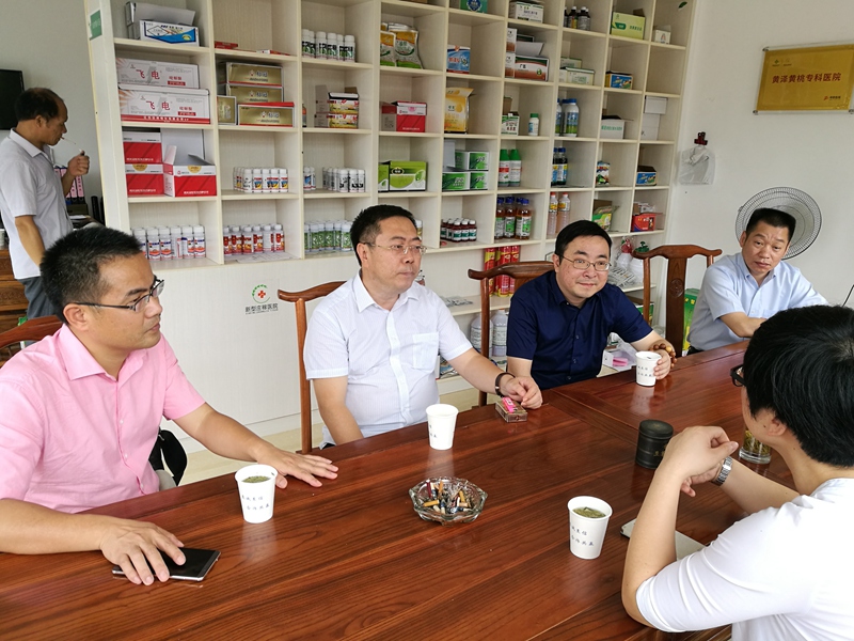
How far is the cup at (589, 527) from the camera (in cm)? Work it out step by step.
Opposite edges: (589, 496), (589, 559)
Actual span ≈ 11.3 cm
Span in the image = 559 - 496 = 63 px
Focal length ≈ 670 px
Distance = focal length * actual span / span in the image = 670 * 11.3 / 63 = 120.2 cm
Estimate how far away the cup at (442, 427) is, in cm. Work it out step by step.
Opposite edges: (442, 403), (442, 450)
Actual span ≈ 11.0 cm
Span in the image = 450 - 403 = 47 px
Distance = focal length * actual span / span in the image = 670 * 11.0 / 47 = 156.8 cm
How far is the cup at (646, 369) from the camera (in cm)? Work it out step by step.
Opposite edges: (648, 351), (648, 386)
Actual span ≈ 10.9 cm
Span in the image = 386 - 351 = 35 px
Distance = focal length * actual span / span in the image = 670 * 10.9 / 35 = 208.7 cm
